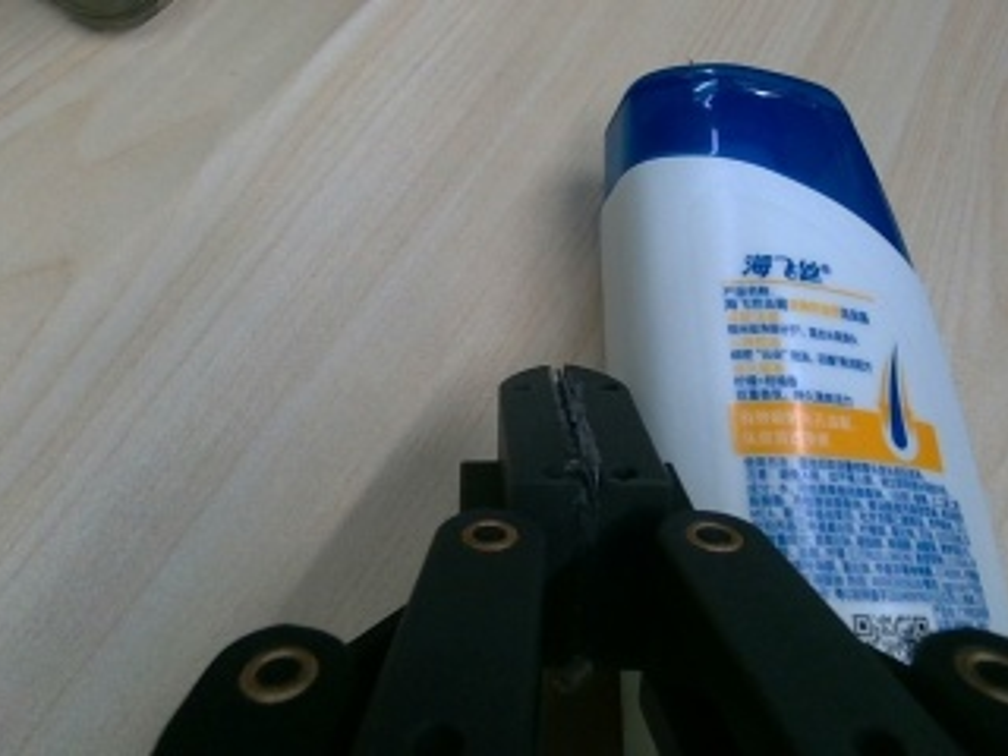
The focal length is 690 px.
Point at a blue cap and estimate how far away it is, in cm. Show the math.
Location: (754, 118)
Endpoints: (616, 115), (875, 172)
Apparent size = sqrt((875 - 616)^2 + (172 - 115)^2) = 265 px
Physical size: about 4.6 cm
Depth = focal length * physical size / apparent size = 690 * 4.6 / 265 = 12.0 cm
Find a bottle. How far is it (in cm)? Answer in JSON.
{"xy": [773, 348], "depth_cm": 9.6}
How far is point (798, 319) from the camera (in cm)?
9.8
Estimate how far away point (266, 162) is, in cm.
13.8
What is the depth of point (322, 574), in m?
0.112
